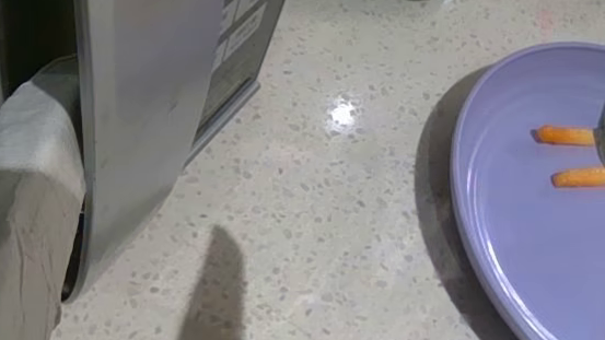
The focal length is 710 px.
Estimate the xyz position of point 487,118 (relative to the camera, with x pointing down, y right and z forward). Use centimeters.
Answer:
(-2.5, 9.0, 34.3)

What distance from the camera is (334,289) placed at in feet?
0.936

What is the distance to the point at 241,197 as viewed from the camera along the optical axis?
28.9 cm

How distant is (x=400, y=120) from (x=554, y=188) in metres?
0.084

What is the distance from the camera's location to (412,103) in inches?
13.51

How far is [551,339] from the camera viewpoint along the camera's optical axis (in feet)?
0.988

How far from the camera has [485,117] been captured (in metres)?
0.341

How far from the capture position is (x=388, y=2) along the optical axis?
0.372 meters

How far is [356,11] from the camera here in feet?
1.179

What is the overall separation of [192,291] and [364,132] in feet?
0.360

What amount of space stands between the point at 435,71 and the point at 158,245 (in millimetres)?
171

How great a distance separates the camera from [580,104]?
0.374 m

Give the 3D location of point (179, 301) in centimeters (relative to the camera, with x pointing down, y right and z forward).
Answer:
(4.8, -4.5, 26.4)

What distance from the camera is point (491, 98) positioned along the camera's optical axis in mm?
346

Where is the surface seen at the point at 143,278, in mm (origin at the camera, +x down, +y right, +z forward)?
(40, -58, 263)

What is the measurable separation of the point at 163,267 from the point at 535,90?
8.36 inches

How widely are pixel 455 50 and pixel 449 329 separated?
0.499ft

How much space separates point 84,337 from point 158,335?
0.025m
